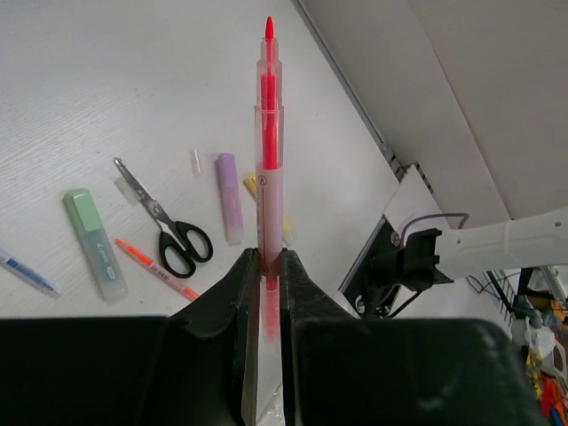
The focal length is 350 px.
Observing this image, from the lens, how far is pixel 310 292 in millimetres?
95

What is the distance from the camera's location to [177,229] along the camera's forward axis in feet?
1.350

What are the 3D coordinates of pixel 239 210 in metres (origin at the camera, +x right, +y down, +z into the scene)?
(-0.064, -0.010, 0.467)

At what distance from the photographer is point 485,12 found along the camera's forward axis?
56.5 centimetres

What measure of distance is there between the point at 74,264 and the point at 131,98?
20.1 cm

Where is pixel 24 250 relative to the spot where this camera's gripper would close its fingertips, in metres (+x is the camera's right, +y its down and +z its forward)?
(-0.237, 0.014, 0.169)

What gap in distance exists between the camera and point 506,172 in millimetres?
710

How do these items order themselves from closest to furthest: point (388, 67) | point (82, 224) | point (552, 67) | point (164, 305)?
point (82, 224) → point (164, 305) → point (552, 67) → point (388, 67)

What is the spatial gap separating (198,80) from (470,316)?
80.6 cm

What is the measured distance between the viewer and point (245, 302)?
8.8cm

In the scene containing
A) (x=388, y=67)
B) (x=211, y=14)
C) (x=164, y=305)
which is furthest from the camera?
(x=388, y=67)

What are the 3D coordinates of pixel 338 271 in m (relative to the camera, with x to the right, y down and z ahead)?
(0.087, 0.089, 0.582)

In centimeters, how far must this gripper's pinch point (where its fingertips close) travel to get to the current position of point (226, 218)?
31.8

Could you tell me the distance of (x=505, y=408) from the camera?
30 millimetres

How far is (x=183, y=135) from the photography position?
44.4 centimetres

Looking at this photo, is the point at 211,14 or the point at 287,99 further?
the point at 287,99

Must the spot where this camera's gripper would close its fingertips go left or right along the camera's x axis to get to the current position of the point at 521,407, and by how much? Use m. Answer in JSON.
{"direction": "right", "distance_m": 0.027}

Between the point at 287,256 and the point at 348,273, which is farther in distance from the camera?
the point at 348,273

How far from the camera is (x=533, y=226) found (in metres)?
0.424

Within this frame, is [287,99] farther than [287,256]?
Yes

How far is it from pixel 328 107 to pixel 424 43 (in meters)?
0.214

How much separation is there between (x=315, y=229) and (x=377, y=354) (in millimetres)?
533

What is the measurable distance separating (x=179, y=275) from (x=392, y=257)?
0.358 meters

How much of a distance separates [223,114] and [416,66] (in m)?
0.415

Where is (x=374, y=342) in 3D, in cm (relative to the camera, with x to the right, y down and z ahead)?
(0.8, 1.2, 3.3)

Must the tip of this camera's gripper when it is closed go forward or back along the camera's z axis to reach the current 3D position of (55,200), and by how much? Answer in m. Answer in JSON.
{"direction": "forward", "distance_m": 0.192}

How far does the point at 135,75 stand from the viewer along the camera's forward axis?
417 millimetres
